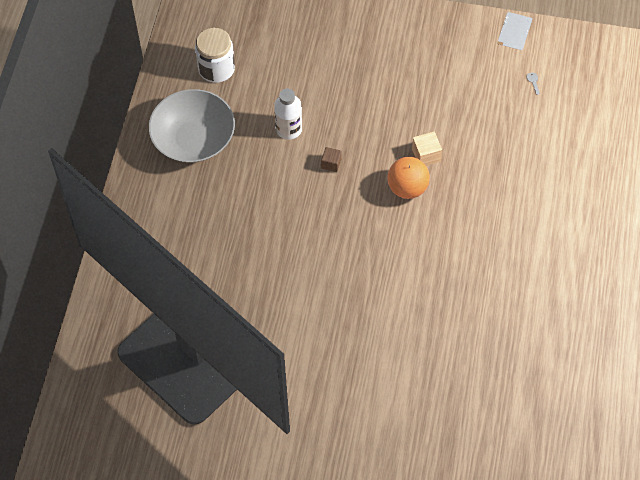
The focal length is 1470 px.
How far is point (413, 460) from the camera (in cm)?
260.2
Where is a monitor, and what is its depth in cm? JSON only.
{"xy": [181, 309], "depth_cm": 245.9}
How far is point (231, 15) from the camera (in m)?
3.070
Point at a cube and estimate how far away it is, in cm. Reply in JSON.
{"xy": [331, 159], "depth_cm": 286.2}
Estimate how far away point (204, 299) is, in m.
2.313
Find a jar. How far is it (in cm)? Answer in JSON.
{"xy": [214, 55], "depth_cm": 290.7}
